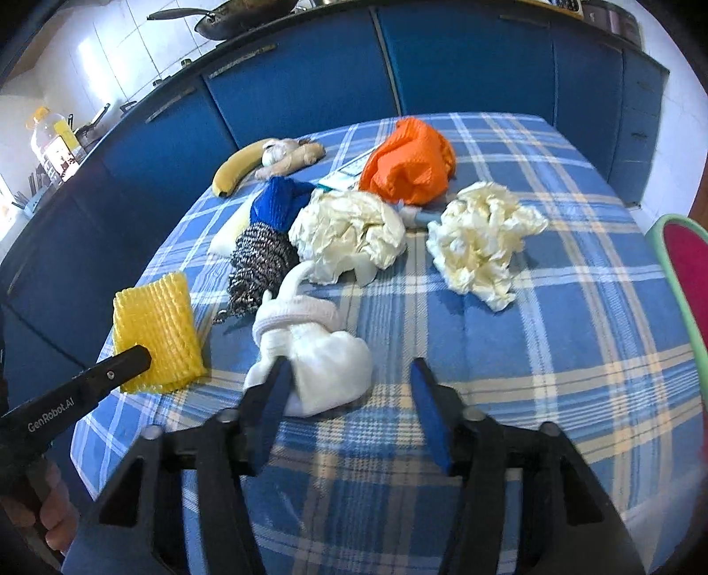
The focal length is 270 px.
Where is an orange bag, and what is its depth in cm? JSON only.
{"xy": [411, 168], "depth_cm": 16.1}
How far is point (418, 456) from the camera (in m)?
0.103
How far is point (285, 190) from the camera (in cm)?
16.6
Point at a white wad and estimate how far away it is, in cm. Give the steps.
Location: (301, 328)
Endpoints: (262, 302), (332, 408)
Apparent size = √((332 - 262)² + (408 - 302)²) = 127 px
Real size ≈ 5.9 cm
Depth = focal length · real size / apparent size = 270 · 5.9 / 127 = 12.5 cm
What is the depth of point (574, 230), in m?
0.147
